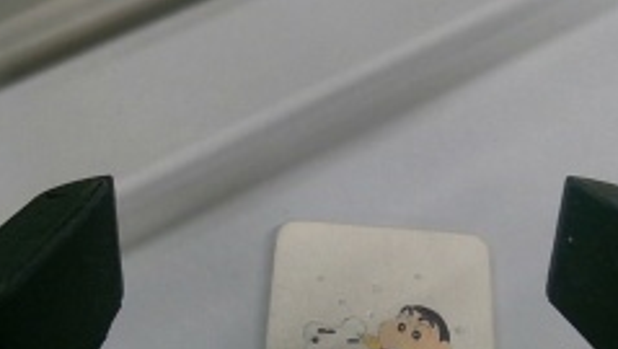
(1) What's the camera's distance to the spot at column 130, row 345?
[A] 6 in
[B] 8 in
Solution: A
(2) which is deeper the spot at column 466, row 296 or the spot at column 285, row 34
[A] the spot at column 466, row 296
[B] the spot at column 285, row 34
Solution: B
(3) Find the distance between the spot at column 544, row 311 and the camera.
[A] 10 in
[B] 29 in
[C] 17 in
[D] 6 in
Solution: D
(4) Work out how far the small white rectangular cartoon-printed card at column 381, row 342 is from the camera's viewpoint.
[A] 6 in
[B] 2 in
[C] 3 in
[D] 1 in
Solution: A
